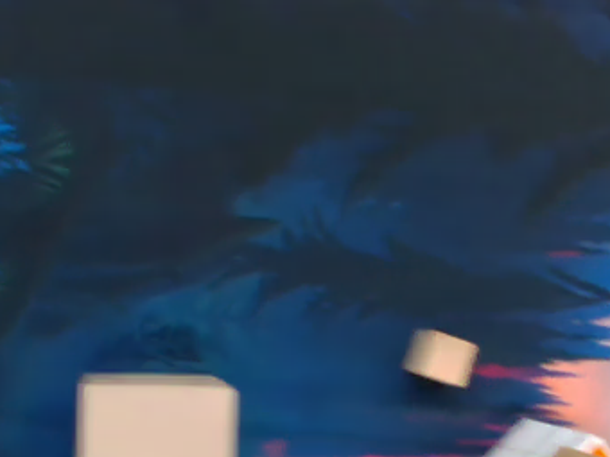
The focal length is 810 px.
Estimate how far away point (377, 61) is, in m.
0.387
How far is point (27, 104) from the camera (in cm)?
37.1
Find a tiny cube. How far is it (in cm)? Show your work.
Location: (440, 357)
Edge pixels: (410, 347), (472, 368)
Span in pixels = sqrt((472 - 410)^2 + (368 - 347)^2) = 65 px
Real span ≈ 2.9 cm
Depth = focal length * real span / span in pixels = 810 * 2.9 / 65 = 36.1 cm
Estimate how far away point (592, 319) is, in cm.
39.5
